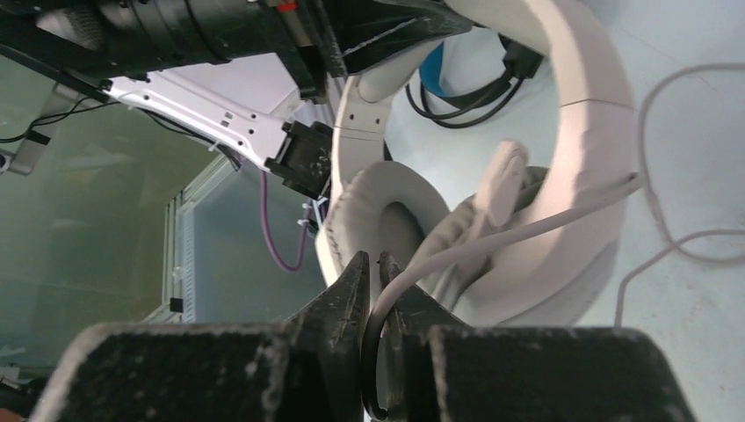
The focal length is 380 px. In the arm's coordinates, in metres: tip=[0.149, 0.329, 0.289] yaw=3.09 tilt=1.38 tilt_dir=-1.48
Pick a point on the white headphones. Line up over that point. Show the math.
White headphones: at (502, 287)
Where the gripper would land: (555, 335)
Offset right in the picture ~ 0.040 m (measured parallel to the ground, though from here the point appears left of the landing spot)
Offset up in the picture ~ -0.014 m (measured parallel to the ground, though from here the point appears above the landing spot)
Picture right, in the arm's axes = (cos(yaw), sin(yaw)) = (cos(3.09), sin(3.09)) = (-0.999, 0.052)
Picture up, in the arm's axes = (-sin(yaw), cos(yaw)) = (-0.052, -0.999)
Move = offset right * picture right + offset up * picture up = 0.040 * (-0.999, 0.052) + (-0.014) * (-0.052, -0.999) = (-0.039, 0.016) m
Target = tip + move = (0.149, 0.329) + (-0.039, 0.016) = (0.110, 0.345) m
Distance to move = sqrt((-0.039)**2 + 0.016**2) = 0.042 m
Already lined up (within 0.02 m)? 0.042 >= 0.02, so no
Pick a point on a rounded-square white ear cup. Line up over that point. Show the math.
Rounded-square white ear cup: at (389, 208)
Where the gripper would land: (555, 335)
Offset right in the picture ~ -0.035 m
Offset up in the picture ~ 0.055 m
Picture right, in the arm's axes = (cos(yaw), sin(yaw)) = (cos(3.09), sin(3.09)) = (-0.999, 0.052)
Picture up, in the arm's axes = (-sin(yaw), cos(yaw)) = (-0.052, -0.999)
Move = offset right * picture right + offset up * picture up = -0.035 * (-0.999, 0.052) + 0.055 * (-0.052, -0.999) = (0.032, -0.057) m
Target = tip + move = (0.149, 0.329) + (0.032, -0.057) = (0.181, 0.272) m
Distance to move = sqrt(0.032**2 + (-0.057)**2) = 0.065 m
Already lined up (within 0.02 m)? 0.065 >= 0.02, so no
